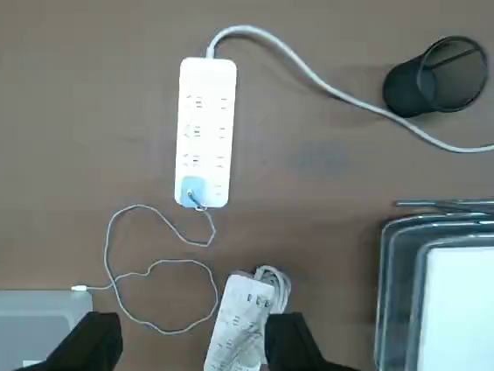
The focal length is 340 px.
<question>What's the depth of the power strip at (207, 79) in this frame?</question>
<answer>48.3 centimeters</answer>
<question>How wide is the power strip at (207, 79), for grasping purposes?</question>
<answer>7.9 centimeters</answer>
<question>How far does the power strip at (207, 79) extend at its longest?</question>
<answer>20.9 centimeters</answer>
